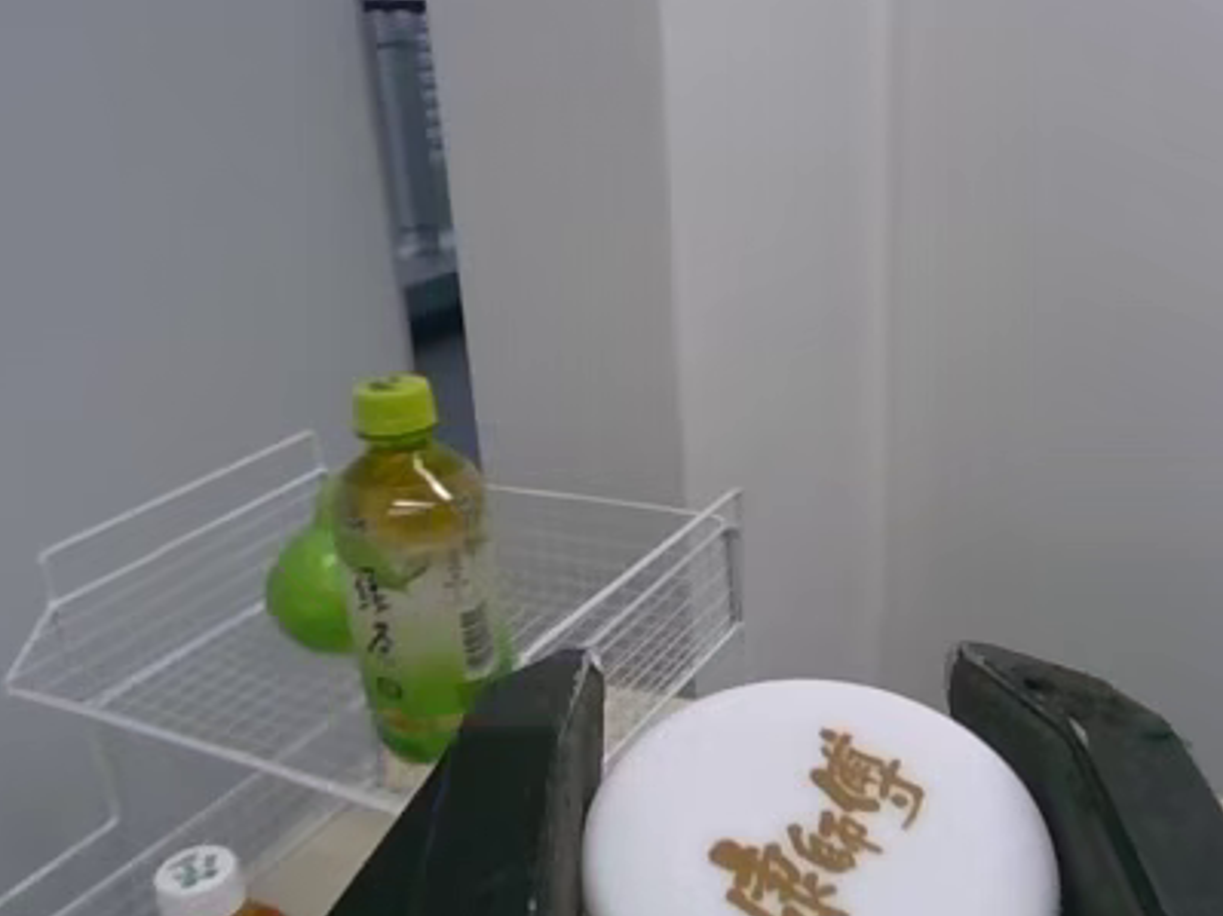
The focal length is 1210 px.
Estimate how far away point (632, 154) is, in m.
0.855
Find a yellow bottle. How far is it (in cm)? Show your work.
Pixel: (430, 626)
Opposite edges: (354, 577), (490, 555)
Size in the image = sqrt((490 - 354)^2 + (577 - 555)^2) = 138 px
Real size ≈ 5.2 cm
Distance = focal length * real size / size in the image = 1210 * 5.2 / 138 = 45.6 cm
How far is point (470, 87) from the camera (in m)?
0.891
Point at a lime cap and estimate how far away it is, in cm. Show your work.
Pixel: (396, 399)
Opposite edges: (352, 410), (434, 400)
Size in the image = sqrt((434 - 352)^2 + (410 - 400)^2) = 83 px
Real size ≈ 3.1 cm
Distance = focal length * real size / size in the image = 1210 * 3.1 / 83 = 45.2 cm
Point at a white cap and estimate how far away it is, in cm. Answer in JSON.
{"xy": [826, 880], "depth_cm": 7.5}
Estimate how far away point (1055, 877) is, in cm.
7.6
